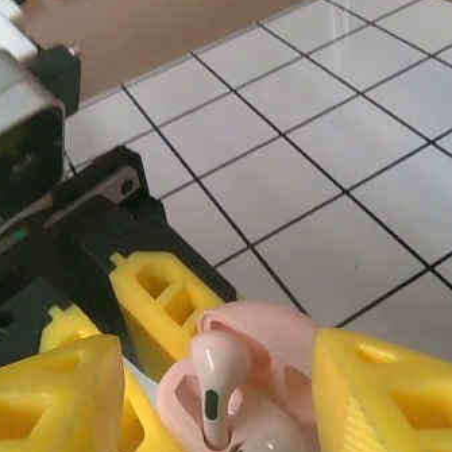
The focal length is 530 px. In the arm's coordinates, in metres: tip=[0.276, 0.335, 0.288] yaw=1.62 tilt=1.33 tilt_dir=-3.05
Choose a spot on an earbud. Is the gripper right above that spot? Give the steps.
Earbud: pixel (220, 356)
Spot straight below the gripper: (243, 450)
Error right in the picture ≈ -0.002 m
Error up in the picture ≈ 0.015 m
Picture right, in the arm's axes = (cos(yaw), sin(yaw)) = (cos(1.62), sin(1.62)) = (-0.049, 0.999)
Picture up, in the arm's axes = (-sin(yaw), cos(yaw)) = (-0.999, -0.049)
Move = error right * picture right + error up * picture up = -0.002 * (-0.049, 0.999) + 0.015 * (-0.999, -0.049) = (-0.015, -0.003) m
Target = tip + move = (0.276, 0.335) + (-0.015, -0.003) = (0.261, 0.332) m
Length of the move = sqrt((-0.015)^2 + (-0.003)^2) = 0.015 m
Lined up (within 0.02 m)? 0.015 < 0.02, so yes
